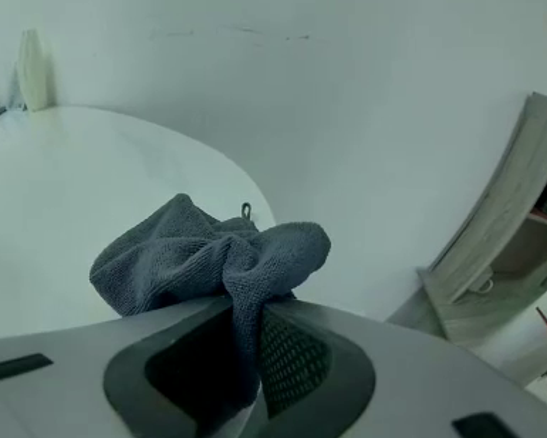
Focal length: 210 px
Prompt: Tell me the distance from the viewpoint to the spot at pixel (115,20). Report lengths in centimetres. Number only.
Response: 25.7

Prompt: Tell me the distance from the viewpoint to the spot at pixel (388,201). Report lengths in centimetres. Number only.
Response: 52.0

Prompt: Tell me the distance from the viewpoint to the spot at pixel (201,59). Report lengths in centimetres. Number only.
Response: 32.6

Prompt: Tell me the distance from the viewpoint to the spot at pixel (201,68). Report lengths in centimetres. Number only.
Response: 33.9

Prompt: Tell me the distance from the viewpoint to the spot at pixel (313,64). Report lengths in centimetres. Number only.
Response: 33.7

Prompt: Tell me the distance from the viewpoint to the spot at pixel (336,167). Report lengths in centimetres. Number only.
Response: 46.7

